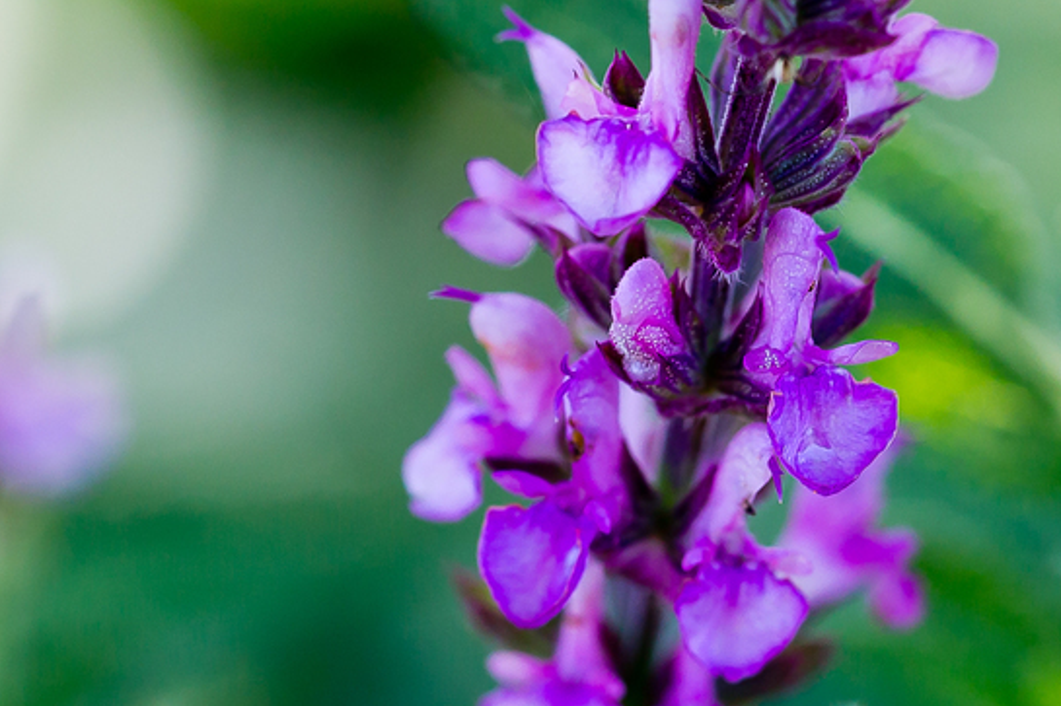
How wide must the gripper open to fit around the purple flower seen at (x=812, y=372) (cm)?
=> Something like 0.6 cm.
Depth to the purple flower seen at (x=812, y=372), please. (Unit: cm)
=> 10.6 cm or so.
